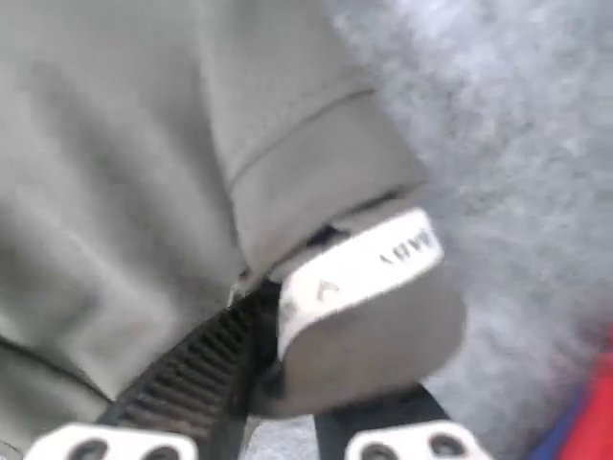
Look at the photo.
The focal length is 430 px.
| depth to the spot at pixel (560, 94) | 3.8 inches |
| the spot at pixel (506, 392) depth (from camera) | 5.7 inches |
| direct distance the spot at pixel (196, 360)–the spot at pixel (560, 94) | 4.0 inches |
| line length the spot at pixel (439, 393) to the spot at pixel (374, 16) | 4.7 inches |
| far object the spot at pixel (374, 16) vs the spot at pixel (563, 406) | the spot at pixel (563, 406) |
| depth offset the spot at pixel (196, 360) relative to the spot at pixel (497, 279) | -1.0 inches |
